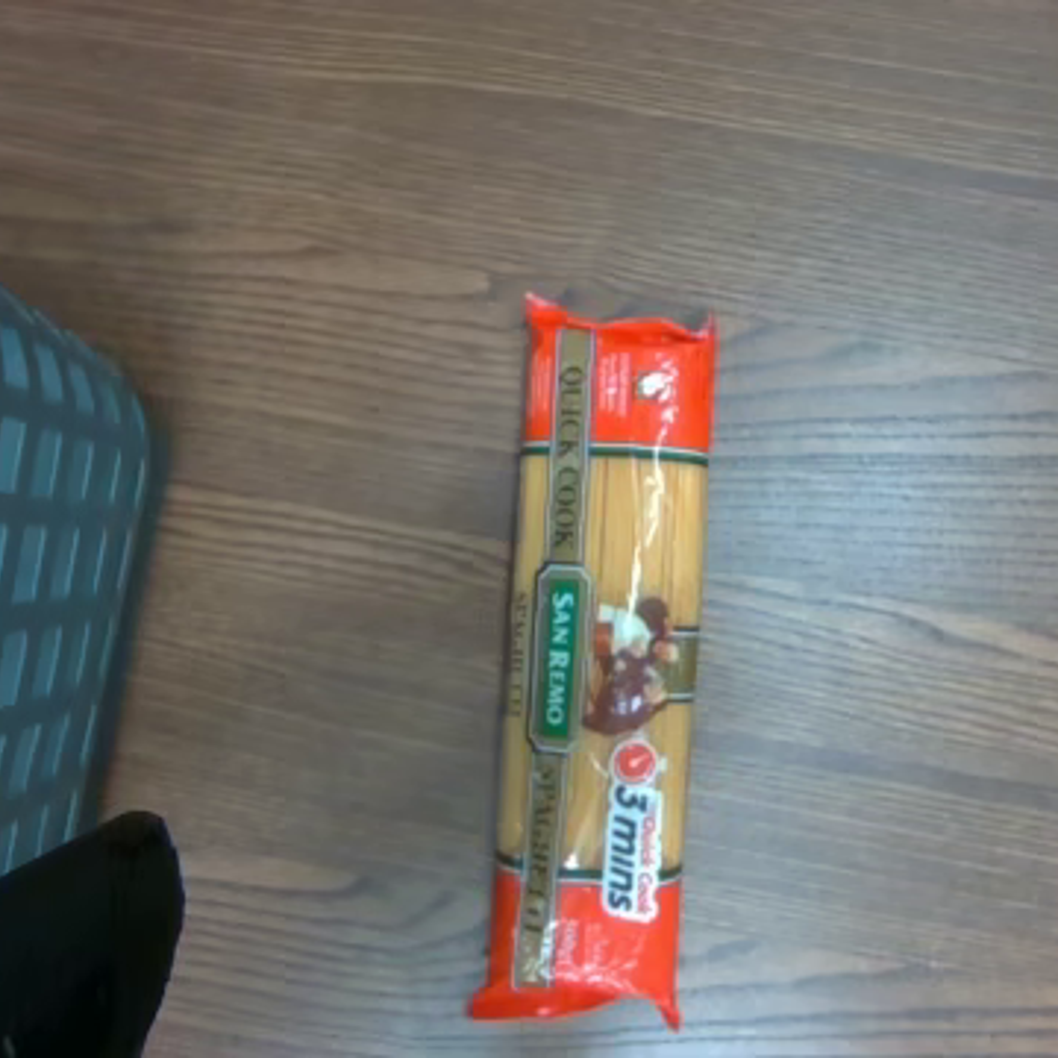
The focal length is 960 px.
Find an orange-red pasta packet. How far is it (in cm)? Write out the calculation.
Pixel: (618, 409)
Endpoints: (509, 658), (693, 668)
Size in pixels = sqrt((693 - 509)^2 + (668 - 658)^2) = 184 px
Real size: about 8.1 cm
Depth = focal length * real size / size in pixels = 960 * 8.1 / 184 = 42.3 cm
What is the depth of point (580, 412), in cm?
42.1
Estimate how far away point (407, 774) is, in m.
0.44
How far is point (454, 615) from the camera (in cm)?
44.3
